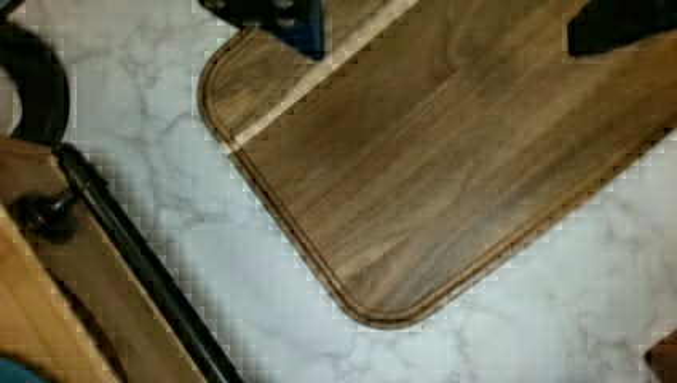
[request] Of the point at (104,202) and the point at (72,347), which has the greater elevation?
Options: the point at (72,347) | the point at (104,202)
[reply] the point at (72,347)
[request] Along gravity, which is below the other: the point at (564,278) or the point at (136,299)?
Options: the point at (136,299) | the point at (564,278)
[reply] the point at (564,278)
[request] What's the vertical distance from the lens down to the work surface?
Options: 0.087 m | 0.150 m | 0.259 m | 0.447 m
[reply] 0.447 m
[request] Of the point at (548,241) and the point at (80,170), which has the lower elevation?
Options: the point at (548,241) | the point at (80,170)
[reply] the point at (548,241)
